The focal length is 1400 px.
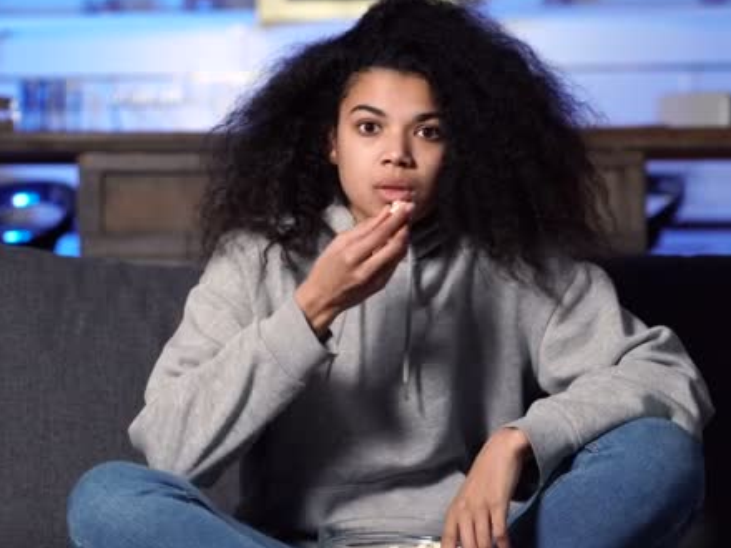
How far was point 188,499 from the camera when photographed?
1.27 metres

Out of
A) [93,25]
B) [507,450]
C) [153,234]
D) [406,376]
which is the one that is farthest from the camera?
[93,25]

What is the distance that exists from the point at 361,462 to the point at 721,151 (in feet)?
6.60

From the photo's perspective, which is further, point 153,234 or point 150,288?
point 153,234

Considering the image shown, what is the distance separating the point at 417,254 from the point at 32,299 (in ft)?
1.59

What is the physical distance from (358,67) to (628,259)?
0.44m

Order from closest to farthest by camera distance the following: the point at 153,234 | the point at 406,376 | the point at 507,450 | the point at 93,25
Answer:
the point at 507,450 < the point at 406,376 < the point at 153,234 < the point at 93,25

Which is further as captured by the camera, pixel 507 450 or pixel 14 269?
pixel 14 269

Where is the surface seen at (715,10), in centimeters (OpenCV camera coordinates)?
(127, -96, 509)

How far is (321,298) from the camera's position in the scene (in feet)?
4.35

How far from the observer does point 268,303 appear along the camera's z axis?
152cm

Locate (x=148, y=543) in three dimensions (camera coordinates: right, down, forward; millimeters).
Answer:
(-188, 234, 1220)

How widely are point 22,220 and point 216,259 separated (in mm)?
3206

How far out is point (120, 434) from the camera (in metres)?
1.64

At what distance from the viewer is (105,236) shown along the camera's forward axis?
311 centimetres

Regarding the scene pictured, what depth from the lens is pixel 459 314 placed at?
156 cm

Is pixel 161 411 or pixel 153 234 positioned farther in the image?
pixel 153 234

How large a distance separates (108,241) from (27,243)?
293 millimetres

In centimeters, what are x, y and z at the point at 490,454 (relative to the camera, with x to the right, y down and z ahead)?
(11, 16, 127)

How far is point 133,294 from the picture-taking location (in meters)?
1.72

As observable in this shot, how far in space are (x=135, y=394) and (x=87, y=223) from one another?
1.50m

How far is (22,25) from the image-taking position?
5.32 meters

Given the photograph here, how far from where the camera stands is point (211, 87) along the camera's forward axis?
5322 millimetres
